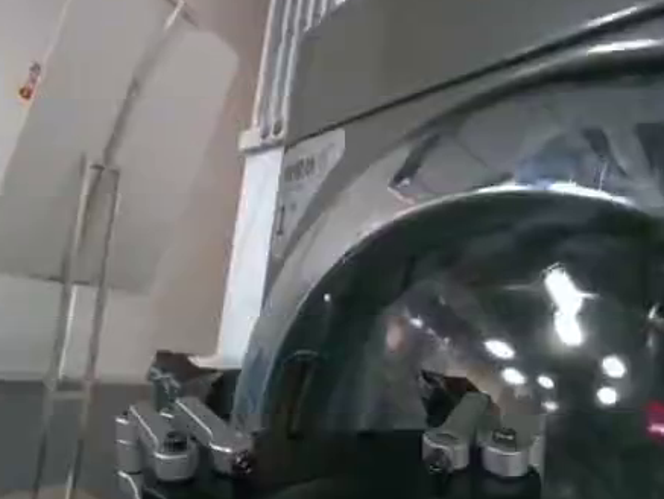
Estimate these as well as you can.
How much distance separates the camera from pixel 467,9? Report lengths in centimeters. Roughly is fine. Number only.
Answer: 39
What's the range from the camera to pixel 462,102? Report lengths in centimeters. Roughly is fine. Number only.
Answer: 36
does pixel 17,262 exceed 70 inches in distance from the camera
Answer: no
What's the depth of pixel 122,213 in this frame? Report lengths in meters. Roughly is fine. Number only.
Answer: 1.30
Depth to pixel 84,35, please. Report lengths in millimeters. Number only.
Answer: 1187
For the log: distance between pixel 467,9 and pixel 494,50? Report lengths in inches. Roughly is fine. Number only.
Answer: 2
